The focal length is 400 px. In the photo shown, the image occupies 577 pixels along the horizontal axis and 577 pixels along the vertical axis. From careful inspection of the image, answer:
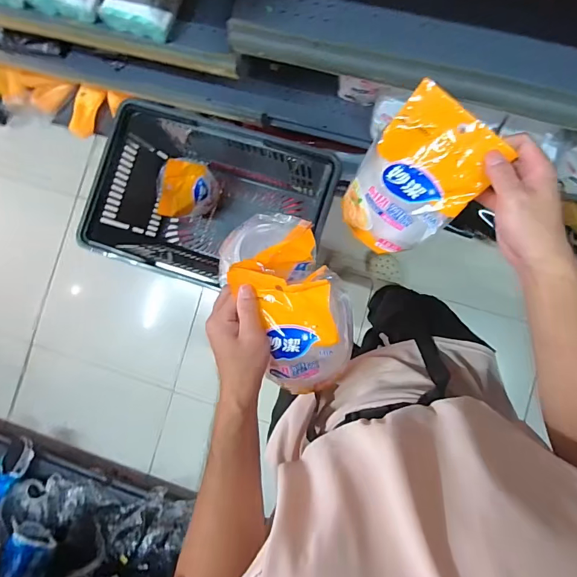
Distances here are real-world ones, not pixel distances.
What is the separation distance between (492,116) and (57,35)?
1081mm

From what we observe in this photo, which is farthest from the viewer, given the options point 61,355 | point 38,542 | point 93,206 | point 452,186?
point 61,355

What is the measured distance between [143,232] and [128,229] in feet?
0.165

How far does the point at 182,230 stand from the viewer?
1134 mm

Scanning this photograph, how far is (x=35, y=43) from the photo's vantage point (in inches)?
44.26

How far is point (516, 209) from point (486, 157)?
0.214 ft

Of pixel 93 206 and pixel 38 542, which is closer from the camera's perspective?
pixel 93 206

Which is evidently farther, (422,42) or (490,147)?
(422,42)

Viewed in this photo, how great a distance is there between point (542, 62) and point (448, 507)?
679 millimetres

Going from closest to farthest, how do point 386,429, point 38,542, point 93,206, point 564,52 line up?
point 386,429
point 564,52
point 93,206
point 38,542

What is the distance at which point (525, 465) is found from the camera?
0.974 feet

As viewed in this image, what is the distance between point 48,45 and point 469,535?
4.782 ft

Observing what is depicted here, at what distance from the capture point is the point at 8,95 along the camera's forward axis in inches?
63.31

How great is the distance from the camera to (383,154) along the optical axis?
43.0 cm

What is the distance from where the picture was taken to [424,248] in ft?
5.293

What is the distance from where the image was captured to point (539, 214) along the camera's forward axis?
368 mm

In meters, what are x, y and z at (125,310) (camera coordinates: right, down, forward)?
(-0.781, 0.092, 1.966)

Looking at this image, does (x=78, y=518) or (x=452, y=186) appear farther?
(x=78, y=518)

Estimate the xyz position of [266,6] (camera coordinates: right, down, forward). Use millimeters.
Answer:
(-37, -484, 652)

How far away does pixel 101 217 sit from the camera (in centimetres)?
88.1

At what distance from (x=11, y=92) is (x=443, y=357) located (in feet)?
6.291

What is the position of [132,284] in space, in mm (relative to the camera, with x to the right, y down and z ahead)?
(-745, -33, 1946)

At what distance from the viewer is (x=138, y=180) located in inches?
37.31
